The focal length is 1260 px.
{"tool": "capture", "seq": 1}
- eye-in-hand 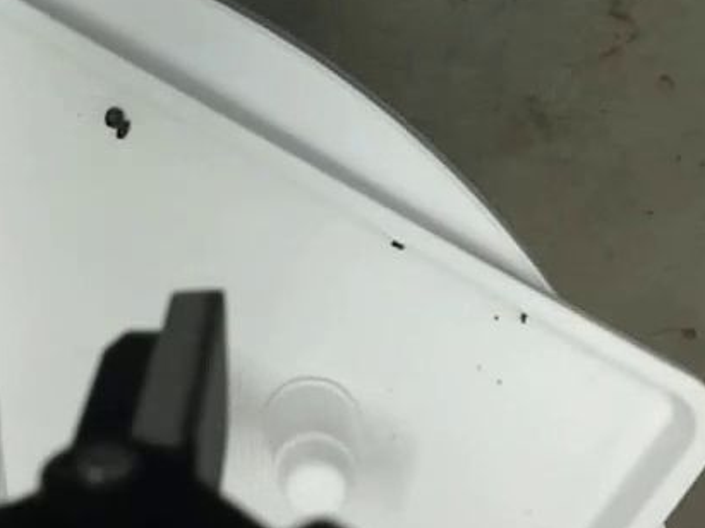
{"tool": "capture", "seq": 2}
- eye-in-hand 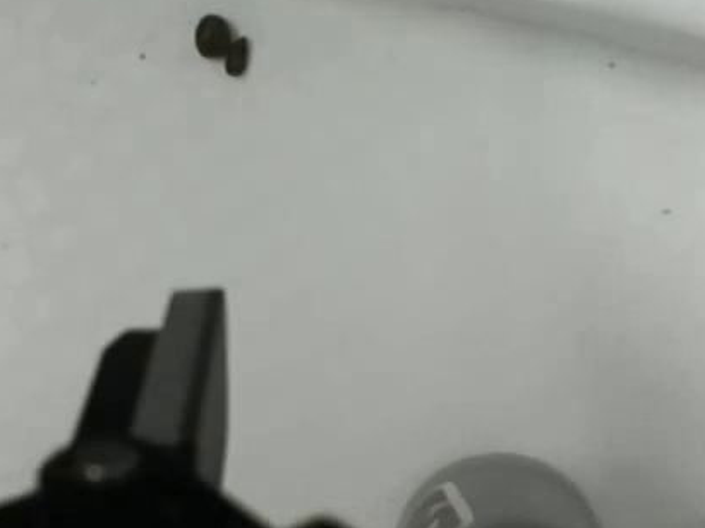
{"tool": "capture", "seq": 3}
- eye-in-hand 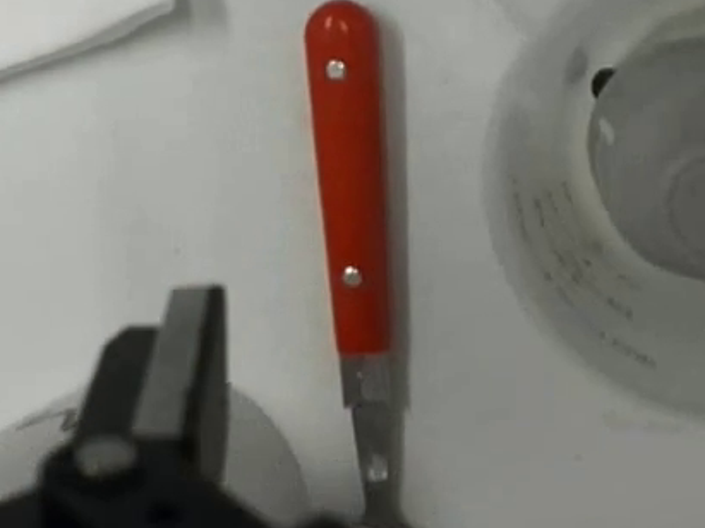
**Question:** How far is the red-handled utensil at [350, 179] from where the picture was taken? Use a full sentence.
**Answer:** The range from the camera to the red-handled utensil at [350, 179] is 12.0 inches.

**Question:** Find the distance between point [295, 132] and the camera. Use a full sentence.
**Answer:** From the viewpoint of this photo, point [295, 132] is 12.6 inches away.

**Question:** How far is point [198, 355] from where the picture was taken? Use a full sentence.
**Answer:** In camera coordinates, point [198, 355] has a depth of 5.4 inches.

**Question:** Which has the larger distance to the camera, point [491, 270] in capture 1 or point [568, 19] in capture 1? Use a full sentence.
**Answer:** Of point [491, 270] in capture 1 and point [568, 19] in capture 1, the one sitting further away is point [568, 19] in capture 1.

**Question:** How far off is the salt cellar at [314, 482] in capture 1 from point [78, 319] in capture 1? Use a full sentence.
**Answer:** The actual distance between point [78, 319] in capture 1 and the salt cellar at [314, 482] in capture 1 is close to 5.6 inches.

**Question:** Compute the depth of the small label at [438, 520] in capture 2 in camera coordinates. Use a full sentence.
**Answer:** The depth of the small label at [438, 520] in capture 2 is 10.1 inches.

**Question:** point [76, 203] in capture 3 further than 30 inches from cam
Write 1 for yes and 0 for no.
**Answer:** 0

